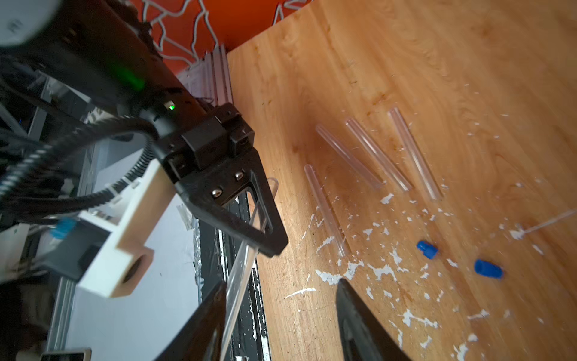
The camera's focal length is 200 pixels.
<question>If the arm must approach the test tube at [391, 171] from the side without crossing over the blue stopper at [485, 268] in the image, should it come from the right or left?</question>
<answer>Left</answer>
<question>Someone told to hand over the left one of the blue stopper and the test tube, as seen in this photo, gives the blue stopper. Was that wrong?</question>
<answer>Yes</answer>
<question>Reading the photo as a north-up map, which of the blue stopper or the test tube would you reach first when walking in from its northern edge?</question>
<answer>The test tube</answer>
